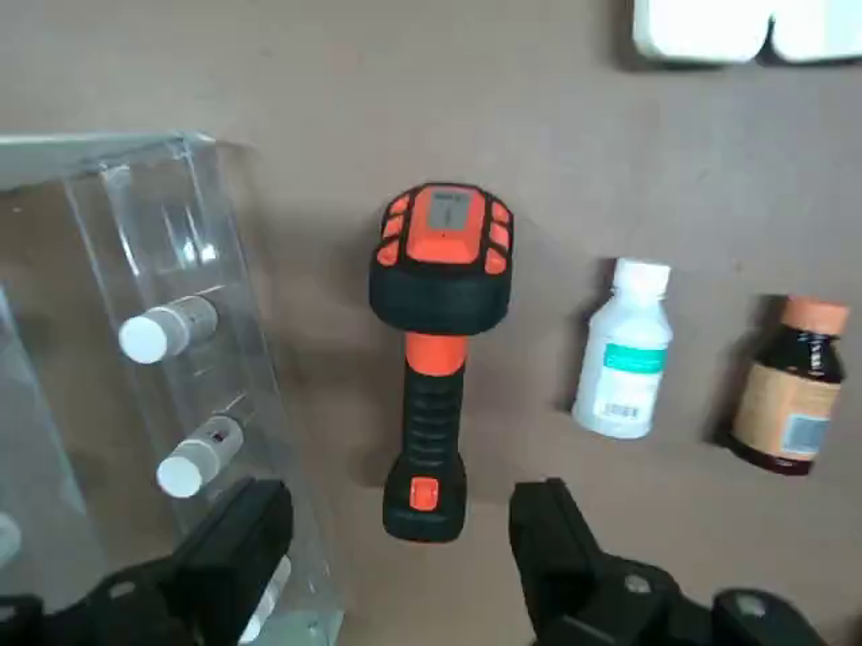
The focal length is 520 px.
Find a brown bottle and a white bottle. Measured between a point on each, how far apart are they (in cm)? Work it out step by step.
Brown bottle: at (792, 396), depth ≈ 28.6 cm
White bottle: at (626, 357), depth ≈ 28.5 cm
Gap in the image plane ≈ 9.6 cm
Depth gap = 28.6 - 28.5 = 0.1 cm
Total distance = √(gap in the image plane² + depth gap²) = √(9.6² + 0.1²) = 9.6 cm
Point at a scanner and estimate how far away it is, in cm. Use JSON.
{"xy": [439, 257], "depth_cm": 24.1}
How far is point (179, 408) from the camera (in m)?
0.354
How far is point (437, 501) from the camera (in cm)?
27.5
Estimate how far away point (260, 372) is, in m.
0.344
